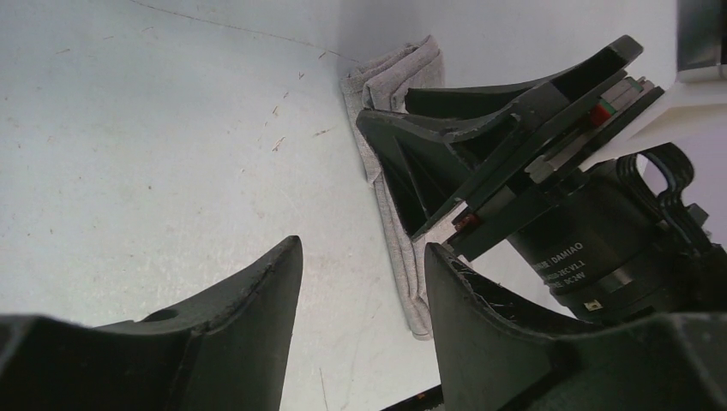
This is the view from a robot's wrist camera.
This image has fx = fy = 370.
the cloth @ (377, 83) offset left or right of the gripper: right 0.4 in
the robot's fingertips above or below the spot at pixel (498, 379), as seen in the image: above
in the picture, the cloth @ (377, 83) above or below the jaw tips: above
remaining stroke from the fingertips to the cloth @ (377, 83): 5.8 in
